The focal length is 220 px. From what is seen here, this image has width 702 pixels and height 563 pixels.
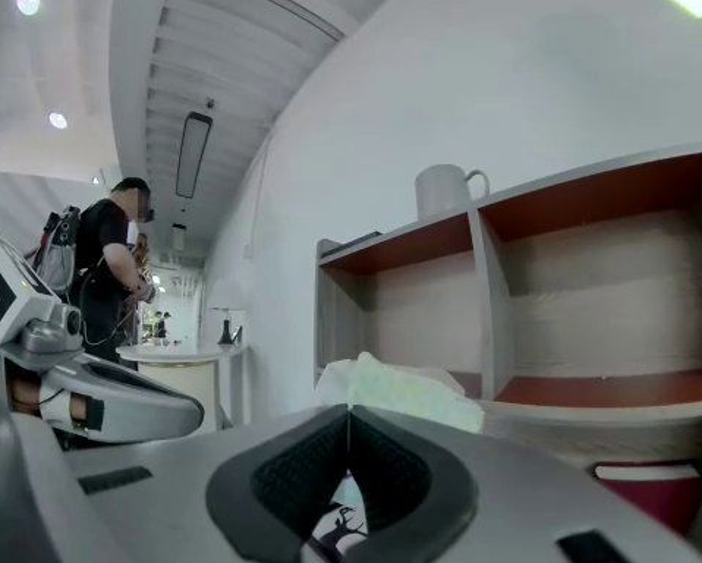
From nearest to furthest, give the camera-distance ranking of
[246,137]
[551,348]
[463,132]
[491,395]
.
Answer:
[491,395] → [551,348] → [463,132] → [246,137]

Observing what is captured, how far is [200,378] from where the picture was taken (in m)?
0.66

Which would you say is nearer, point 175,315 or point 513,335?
point 513,335

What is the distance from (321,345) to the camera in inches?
16.56

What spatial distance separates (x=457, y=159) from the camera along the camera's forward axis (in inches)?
15.22

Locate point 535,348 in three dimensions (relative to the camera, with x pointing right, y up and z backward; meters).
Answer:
(0.258, -0.089, -0.246)

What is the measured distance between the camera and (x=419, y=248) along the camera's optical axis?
35.0 centimetres

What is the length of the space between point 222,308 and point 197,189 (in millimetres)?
2466

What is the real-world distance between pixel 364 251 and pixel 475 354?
0.808 feet

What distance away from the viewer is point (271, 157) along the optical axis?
1505 millimetres

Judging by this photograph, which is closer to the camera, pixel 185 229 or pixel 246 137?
pixel 246 137

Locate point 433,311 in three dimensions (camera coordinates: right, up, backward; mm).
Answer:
(148, -53, -383)

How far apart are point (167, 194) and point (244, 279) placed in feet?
8.28

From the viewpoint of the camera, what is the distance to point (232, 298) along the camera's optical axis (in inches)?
46.23

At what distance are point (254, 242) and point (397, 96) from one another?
1171mm

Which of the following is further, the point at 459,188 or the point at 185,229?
the point at 185,229

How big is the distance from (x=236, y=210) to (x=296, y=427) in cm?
258.2

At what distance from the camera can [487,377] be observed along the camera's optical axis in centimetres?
18.5

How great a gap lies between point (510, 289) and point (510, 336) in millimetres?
74

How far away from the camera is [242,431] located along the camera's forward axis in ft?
0.21

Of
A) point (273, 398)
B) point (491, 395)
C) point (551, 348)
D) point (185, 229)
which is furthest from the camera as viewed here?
point (185, 229)

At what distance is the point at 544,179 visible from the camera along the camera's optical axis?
0.556 feet

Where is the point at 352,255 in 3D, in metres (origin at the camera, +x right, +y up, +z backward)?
(0.002, 0.046, -0.391)
